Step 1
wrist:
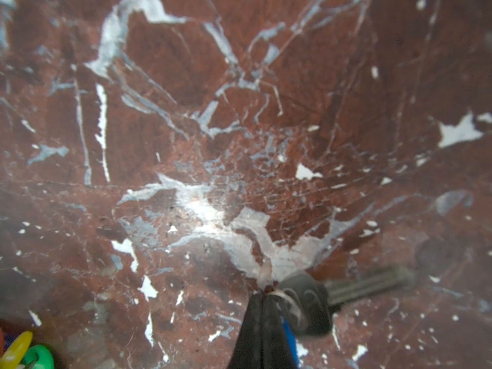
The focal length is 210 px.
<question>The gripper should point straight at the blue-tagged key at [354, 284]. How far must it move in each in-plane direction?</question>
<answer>right 4.2 centimetres and up 1.2 centimetres</answer>
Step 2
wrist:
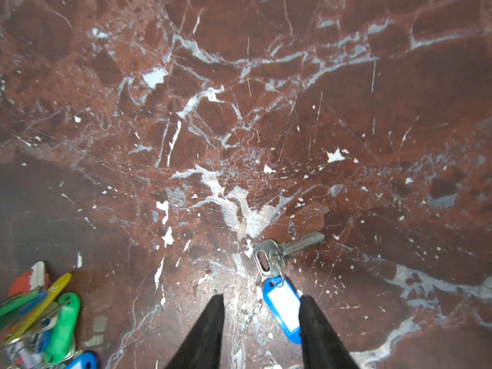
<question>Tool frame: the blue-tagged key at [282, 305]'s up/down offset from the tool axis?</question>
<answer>down 5.5 centimetres</answer>
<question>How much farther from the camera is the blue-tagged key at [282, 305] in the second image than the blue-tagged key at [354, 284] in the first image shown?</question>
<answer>6.3 centimetres</answer>
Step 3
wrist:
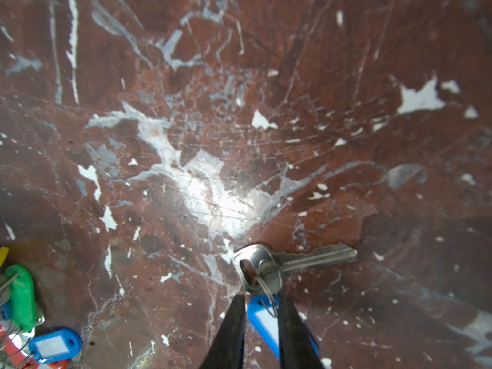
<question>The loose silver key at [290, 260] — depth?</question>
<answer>about 9.1 centimetres</answer>
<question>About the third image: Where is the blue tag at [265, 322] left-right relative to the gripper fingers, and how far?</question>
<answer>right 0.4 centimetres</answer>
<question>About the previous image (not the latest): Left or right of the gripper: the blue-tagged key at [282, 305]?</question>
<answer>right</answer>
